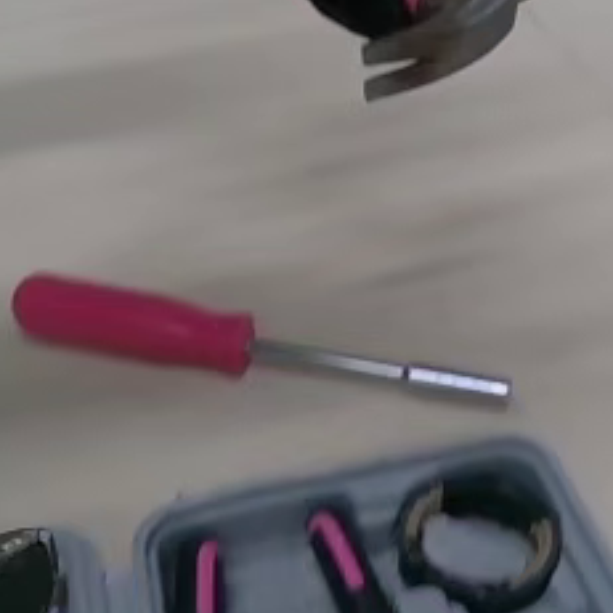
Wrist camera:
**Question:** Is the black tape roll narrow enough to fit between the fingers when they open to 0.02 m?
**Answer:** no

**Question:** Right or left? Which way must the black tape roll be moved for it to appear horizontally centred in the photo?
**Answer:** left

